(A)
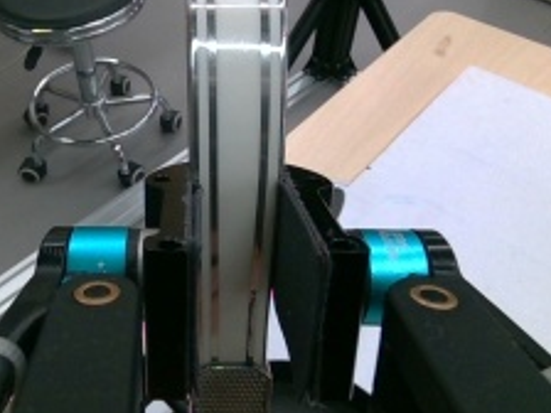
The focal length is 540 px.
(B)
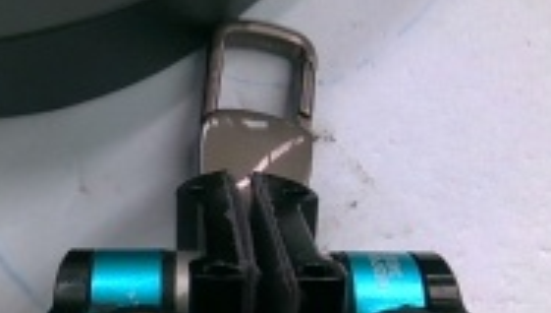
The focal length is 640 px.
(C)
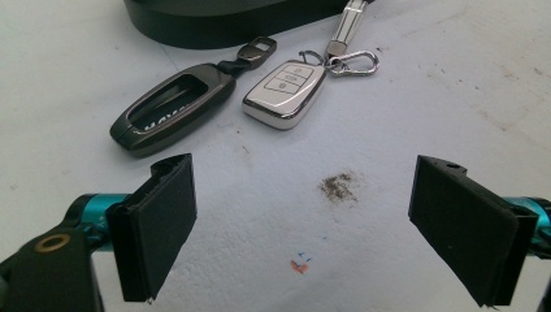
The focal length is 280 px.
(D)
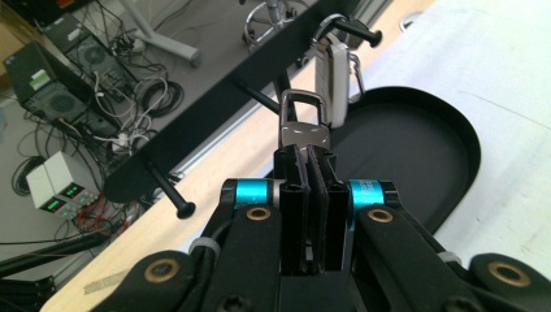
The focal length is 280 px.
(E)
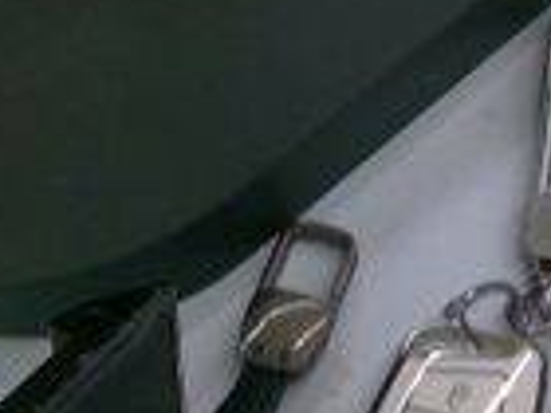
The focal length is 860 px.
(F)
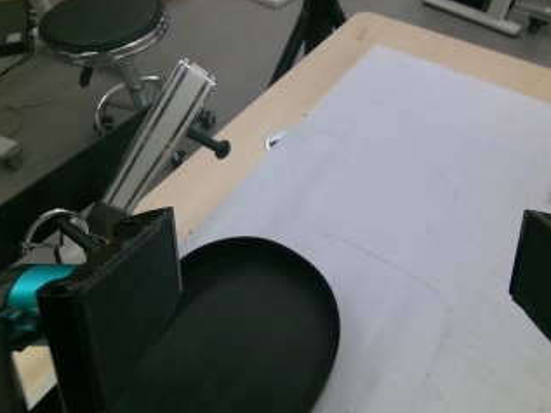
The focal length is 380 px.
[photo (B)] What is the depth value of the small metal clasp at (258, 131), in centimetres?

10.4

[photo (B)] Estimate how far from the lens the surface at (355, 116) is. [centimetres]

13.3

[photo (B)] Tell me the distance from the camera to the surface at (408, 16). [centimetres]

14.3

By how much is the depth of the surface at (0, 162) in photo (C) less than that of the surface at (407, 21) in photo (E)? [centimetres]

9.4

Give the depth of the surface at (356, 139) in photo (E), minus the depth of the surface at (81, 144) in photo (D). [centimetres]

-107.4

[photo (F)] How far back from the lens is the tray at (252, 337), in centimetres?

30.2

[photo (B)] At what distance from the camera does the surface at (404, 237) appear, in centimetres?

12.7

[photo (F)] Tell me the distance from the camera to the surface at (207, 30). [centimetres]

182.4

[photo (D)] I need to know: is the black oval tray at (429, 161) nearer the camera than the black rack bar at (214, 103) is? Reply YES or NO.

NO

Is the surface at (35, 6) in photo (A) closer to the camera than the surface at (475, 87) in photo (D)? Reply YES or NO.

NO

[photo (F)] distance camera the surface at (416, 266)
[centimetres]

33.2

